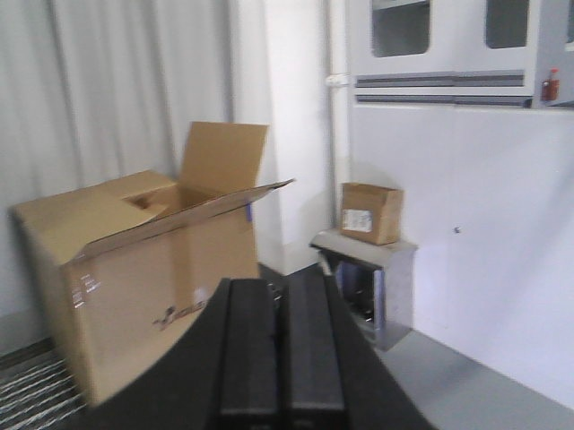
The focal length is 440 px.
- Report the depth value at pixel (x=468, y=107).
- approximately 132.1 cm
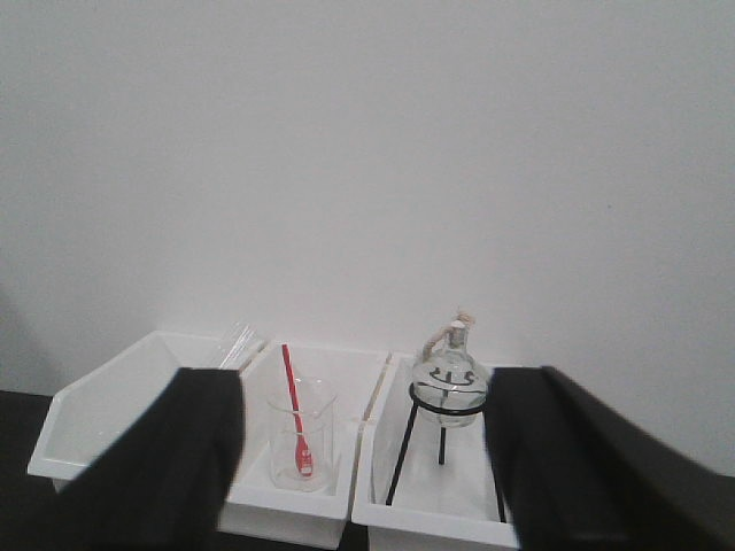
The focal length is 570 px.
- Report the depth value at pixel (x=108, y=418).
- approximately 64.0 cm
